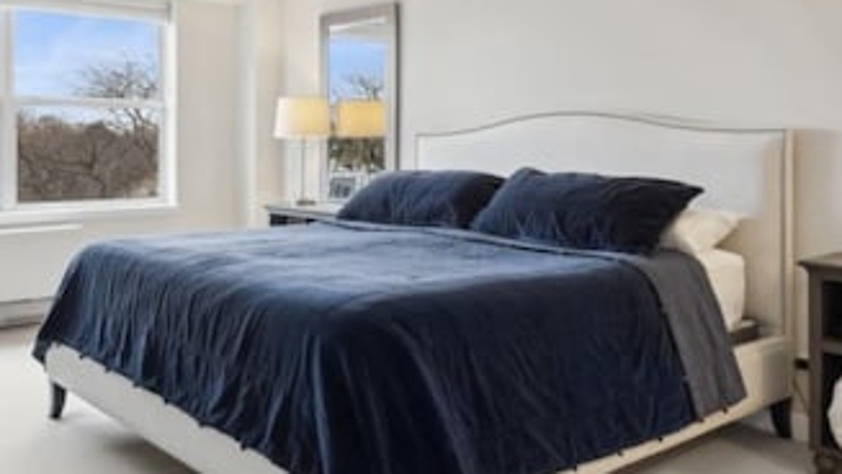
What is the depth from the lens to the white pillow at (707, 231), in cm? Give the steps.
Edges: (666, 230), (737, 230)
True size across the line of sight ~ 26.5 cm
Size in the image = 737 - 666 = 71 px
Focal length ~ 840 px
Depth = focal length * true size / size in the image = 840 * 26.5 / 71 = 313.5 cm
